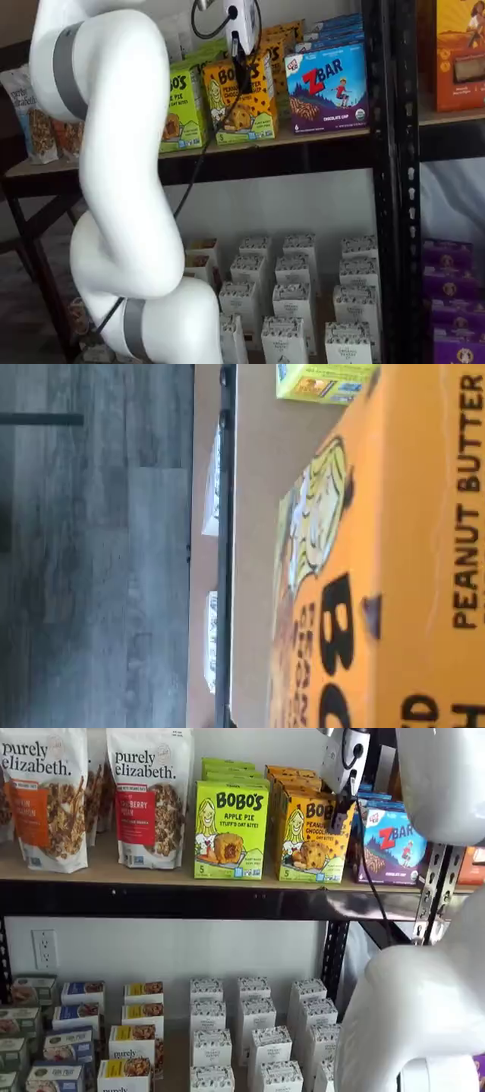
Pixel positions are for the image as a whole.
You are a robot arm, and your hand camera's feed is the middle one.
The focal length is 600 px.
Operator: Taking the surface at (287, 507) as the reference, how far behind it is the surface at (7, 725) in depth, in cm?
Robot: roughly 67.9 cm
Operator: How far back from the lens is the tan board near (258, 499), in cm?
Robot: roughly 26.0 cm
Operator: How big is the depth gap between the surface at (158, 615) and the surface at (248, 541), in cm?
Robot: roughly 69.6 cm
Operator: Is the surface at (382, 428) nearer the camera than the surface at (71, 586), or is it the reverse?
Robot: the surface at (382, 428)
